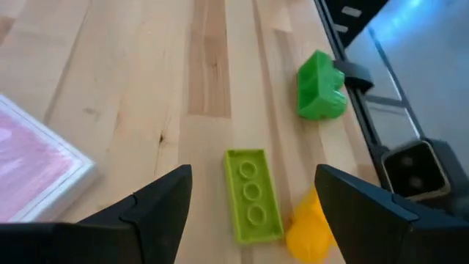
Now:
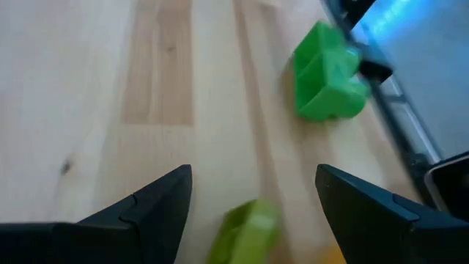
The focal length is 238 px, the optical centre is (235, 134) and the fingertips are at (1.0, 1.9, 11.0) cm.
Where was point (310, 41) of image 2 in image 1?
[310, 64]
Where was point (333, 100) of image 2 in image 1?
[323, 106]
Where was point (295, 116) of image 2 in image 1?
[297, 114]
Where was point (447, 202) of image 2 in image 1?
[392, 179]
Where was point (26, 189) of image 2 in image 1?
[142, 150]
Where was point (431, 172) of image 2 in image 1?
[385, 159]
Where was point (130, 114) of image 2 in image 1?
[193, 108]
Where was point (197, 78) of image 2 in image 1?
[232, 87]
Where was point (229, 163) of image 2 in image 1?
[253, 146]
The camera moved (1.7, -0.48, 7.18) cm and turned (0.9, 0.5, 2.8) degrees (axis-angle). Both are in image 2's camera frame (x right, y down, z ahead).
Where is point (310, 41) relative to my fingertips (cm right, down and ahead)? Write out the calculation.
Match in image 1: (310, 64)
Lens distortion: small
Corrected for the turn = (310, 64) rotated by (-0.9, -0.5, -2.8) degrees = (304, 65)
Disparity in y = 65 − 41 = 24 px
Pixels from centre = 65 − 134 = -69 px
Depth = (focal length × move down − pixels from centre × move ahead) ÷ disparity = (238 × (-0.48) − (-69) × 7.18) ÷ 24 = (-114.24 − (-495.42)) ÷ 24 = 381.18 ÷ 24 = 15.9 cm
Right of the camera = (x − centre x) × depth ÷ focal length = (310 − 235) × 15.9 ÷ 238 = 5.0 cm
Down from the camera = (y − centre y) × depth ÷ focal length = (41 − 134) × 15.9 ÷ 238 = -6.2 cm
From the fingertips = (right, down, depth) − fingertips = (5.0, -6.2, 15.9) − (1.0, 1.9, 11.0) = (4.0, -8.1, 4.9) cm
Would the fingertips close on that exact spot? no
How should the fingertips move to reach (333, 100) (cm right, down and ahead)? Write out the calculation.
Match in image 1: (323, 106)
Lens distortion: small
Corrected for the turn = (323, 106) rotated by (-0.9, -0.5, -2.8) degrees = (319, 106)
Disparity in x = 319 − 333 = -14 px
Pixels from centre = 319 − 235 = 84 px
Depth = (focal length × move right − pixels from centre × move ahead) ÷ disparity = (238 × 1.7 − 84 × 7.18) ÷ (-14) = (404.6 − 603.12) ÷ (-14) = -198.52 ÷ (-14) = 14.2 cm
Right of the camera = (x − centre x) × depth ÷ focal length = (333 − 235) × 14.2 ÷ 238 = 5.8 cm
Down from the camera = (y − centre y) × depth ÷ focal length = (100 − 134) × 14.2 ÷ 238 = -2.0 cm
From the fingertips = (right, down, depth) − fingertips = (5.8, -2.0, 14.2) − (1.0, 1.9, 11.0) = (4.8, -3.9, 3.2) cm
Would the fingertips close on that exact spot? no
